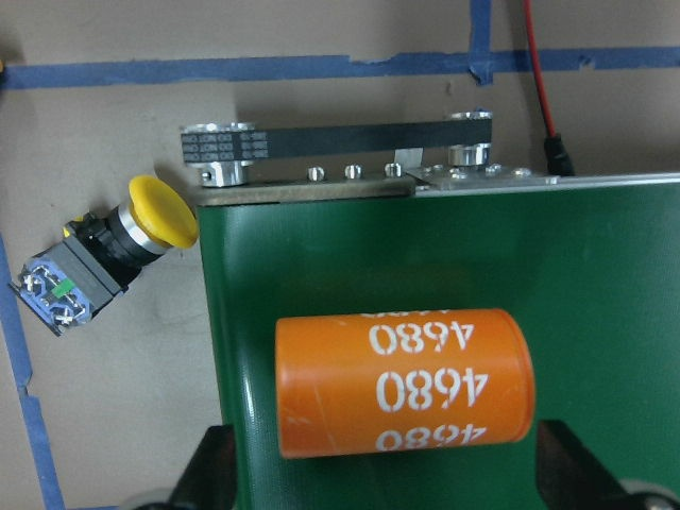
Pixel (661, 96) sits 25 cm from the camera.
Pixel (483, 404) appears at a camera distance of 15 cm.
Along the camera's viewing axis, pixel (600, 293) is 19 cm out.
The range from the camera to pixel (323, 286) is 18 cm.
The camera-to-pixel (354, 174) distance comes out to 18 cm.
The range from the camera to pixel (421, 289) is 19 cm.
